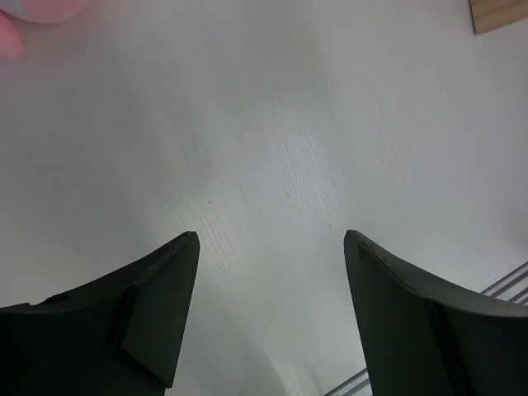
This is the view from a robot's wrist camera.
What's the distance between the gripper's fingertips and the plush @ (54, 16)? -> 24.8 cm
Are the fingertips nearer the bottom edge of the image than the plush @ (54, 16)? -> yes
